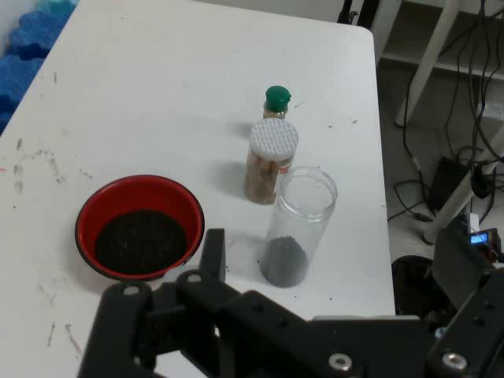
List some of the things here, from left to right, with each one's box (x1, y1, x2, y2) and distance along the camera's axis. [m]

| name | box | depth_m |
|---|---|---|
| blue foam | [0, 55, 43, 113] | 0.911 |
| blue foam | [0, 113, 13, 135] | 0.897 |
| blue foam | [9, 11, 68, 60] | 0.961 |
| red bowl | [75, 175, 204, 280] | 0.640 |
| jar with white lid | [245, 118, 298, 204] | 0.620 |
| clear plastic jar | [260, 167, 337, 287] | 0.504 |
| bottle with green cap | [264, 86, 291, 119] | 0.702 |
| black power adapter | [427, 157, 469, 210] | 1.460 |

